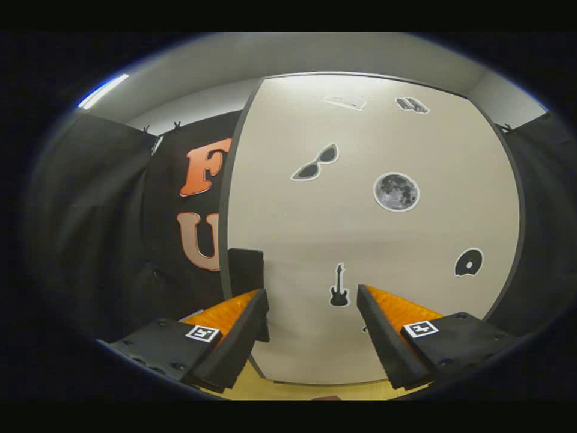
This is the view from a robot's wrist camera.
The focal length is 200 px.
**Tell which is farther away: the pale rectangle at (344, 102) or the cabinet door at (378, 240).**
the pale rectangle

**Tell which is farther away: the point at (460, 227) or the point at (430, 116).**
the point at (430, 116)

**Tell which is farther away: the dark block at (246, 272) or the point at (302, 132).**
the point at (302, 132)

**Tell which is farther away: the point at (344, 262) or the point at (258, 185).**
the point at (258, 185)

**Let me know whether the point at (335, 218) is farther from the camera than 0.3 m.**
no

**Q: distance between the pale rectangle at (344, 102) and the cabinet door at (378, 240)?**
0.20 m

**What's the depth to the point at (265, 154)?**
0.21 m

